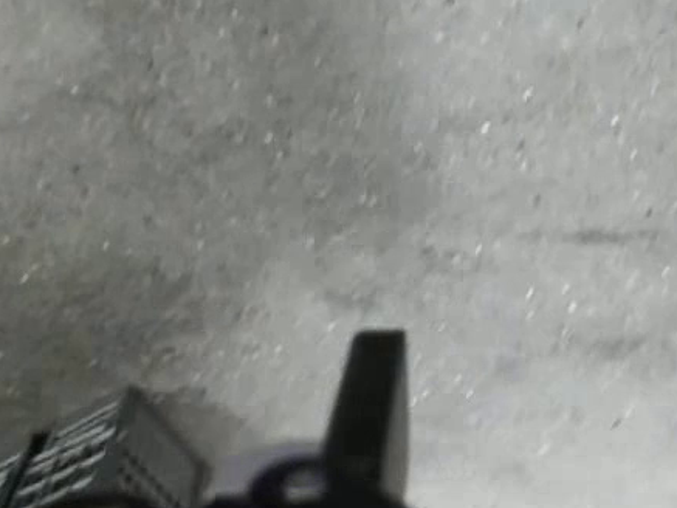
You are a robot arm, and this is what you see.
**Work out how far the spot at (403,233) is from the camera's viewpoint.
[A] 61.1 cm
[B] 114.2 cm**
A

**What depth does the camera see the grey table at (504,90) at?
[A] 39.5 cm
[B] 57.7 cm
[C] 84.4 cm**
B

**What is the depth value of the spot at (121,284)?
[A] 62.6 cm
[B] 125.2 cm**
A

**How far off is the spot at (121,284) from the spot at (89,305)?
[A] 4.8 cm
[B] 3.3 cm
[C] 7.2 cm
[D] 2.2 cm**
D

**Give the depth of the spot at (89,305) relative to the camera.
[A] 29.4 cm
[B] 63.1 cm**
B

